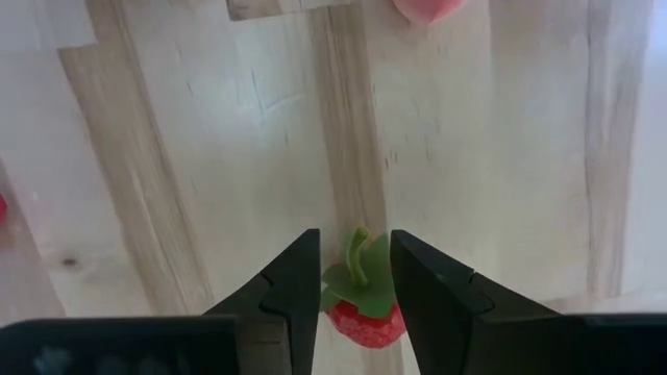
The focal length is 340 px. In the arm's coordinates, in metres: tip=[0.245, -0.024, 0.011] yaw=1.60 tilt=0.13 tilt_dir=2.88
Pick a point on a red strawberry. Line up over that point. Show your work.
Red strawberry: pixel (371, 332)
Spot straight below the gripper: (356, 220)
Error right in the picture ≈ 0.003 m
Error up in the picture ≈ -0.032 m
Picture right, in the arm's axes = (cos(yaw), sin(yaw)) = (cos(1.60), sin(1.60)) = (-0.029, 1.000)
Picture up, in the arm's axes = (-sin(yaw), cos(yaw)) = (-1.000, -0.029)
Move = error right × picture right + error up × picture up = 0.003 × (-0.029, 1.000) + (-0.032) × (-1.000, -0.029) = (0.032, 0.004) m
New position = tip + move = (0.245, -0.024) + (0.032, 0.004) = (0.277, -0.020) m
Distance to move = √(0.032² + 0.004²) = 0.032 m
Lined up to begin with (within 0.02 m)? 0.032 ≥ 0.02, so no
